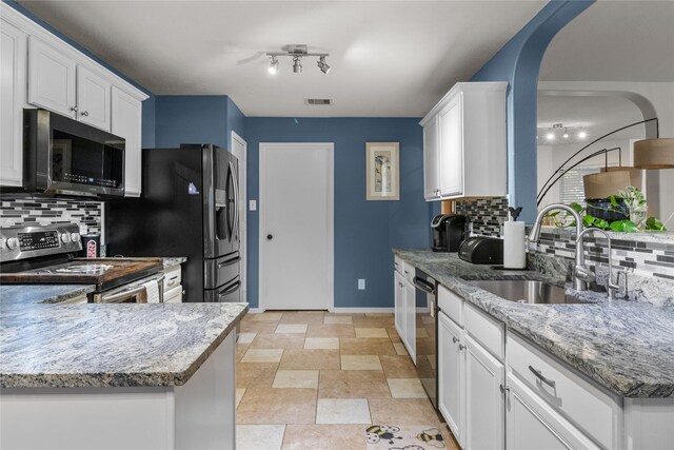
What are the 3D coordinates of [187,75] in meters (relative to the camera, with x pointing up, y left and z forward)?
(1.27, 1.27, 3.40)

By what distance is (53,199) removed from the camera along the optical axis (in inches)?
102

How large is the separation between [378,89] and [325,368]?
2.52m

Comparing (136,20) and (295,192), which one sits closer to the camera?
(136,20)

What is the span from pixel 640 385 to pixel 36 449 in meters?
1.26

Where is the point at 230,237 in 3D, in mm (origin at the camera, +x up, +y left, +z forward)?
(-108, 911, 3408)

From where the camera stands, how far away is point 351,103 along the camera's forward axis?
4273mm

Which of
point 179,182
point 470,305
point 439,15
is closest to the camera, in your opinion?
point 470,305

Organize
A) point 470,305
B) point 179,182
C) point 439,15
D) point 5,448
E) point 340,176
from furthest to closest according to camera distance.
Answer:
1. point 340,176
2. point 179,182
3. point 439,15
4. point 470,305
5. point 5,448

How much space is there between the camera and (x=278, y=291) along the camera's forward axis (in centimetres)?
491

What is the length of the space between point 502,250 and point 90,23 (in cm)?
302

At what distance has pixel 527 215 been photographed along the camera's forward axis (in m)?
2.69

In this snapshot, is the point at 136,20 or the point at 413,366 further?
the point at 413,366

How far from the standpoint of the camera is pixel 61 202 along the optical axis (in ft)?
8.84

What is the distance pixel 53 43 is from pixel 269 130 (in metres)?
2.83

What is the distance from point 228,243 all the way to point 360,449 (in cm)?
194

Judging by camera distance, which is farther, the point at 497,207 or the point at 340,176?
the point at 340,176

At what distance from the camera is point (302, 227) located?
4.90 m

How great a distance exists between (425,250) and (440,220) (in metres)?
0.32

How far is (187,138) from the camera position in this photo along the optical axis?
395 cm

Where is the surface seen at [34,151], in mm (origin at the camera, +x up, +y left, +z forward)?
(355, 1460, 1928)

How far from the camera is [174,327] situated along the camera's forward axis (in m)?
1.13

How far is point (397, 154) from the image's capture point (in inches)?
191
